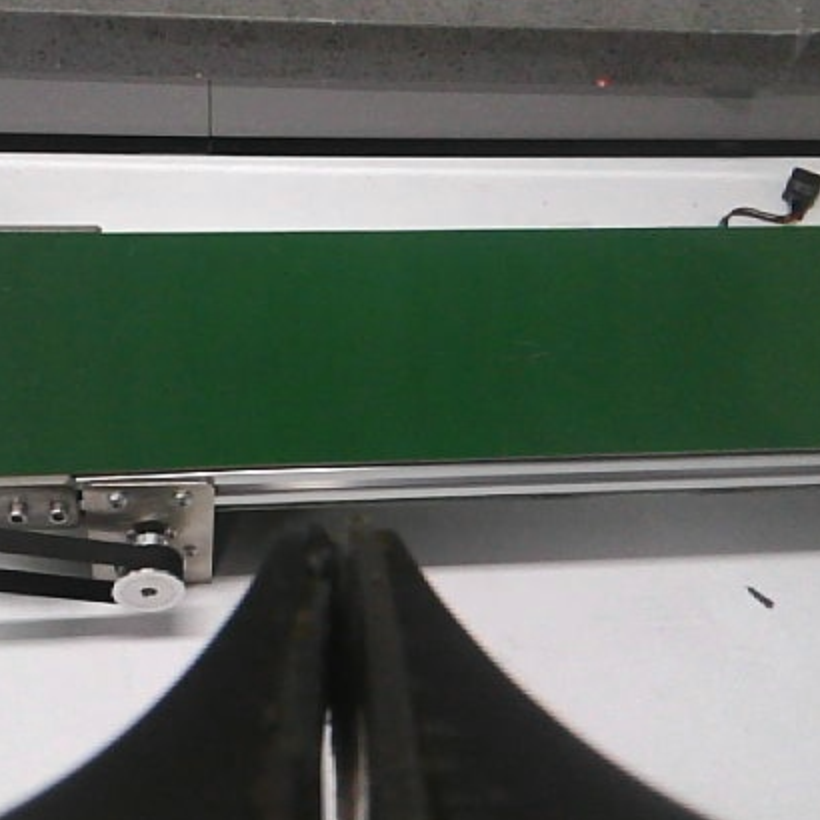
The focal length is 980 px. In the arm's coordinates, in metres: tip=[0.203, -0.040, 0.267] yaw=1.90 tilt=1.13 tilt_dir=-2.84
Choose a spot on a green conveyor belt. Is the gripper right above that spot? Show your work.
Green conveyor belt: at (63, 351)
Spot straight below the gripper: below the image
Offset right in the image ~ -0.095 m
Offset up in the image ~ 0.242 m
Image right, in the arm's axes = (cos(yaw), sin(yaw)) = (cos(1.90), sin(1.90)) = (-0.323, 0.946)
Image up, in the arm's axes = (-sin(yaw), cos(yaw)) = (-0.946, -0.323)
Move = offset right * image right + offset up * image up = -0.095 * (-0.323, 0.946) + 0.242 * (-0.946, -0.323) = (-0.198, -0.168) m
New position = tip + move = (0.203, -0.040) + (-0.198, -0.168) = (0.005, -0.208) m
Length of the move = sqrt((-0.198)**2 + (-0.168)**2) = 0.260 m
Lined up (within 0.02 m)? 0.260 >= 0.02, so no
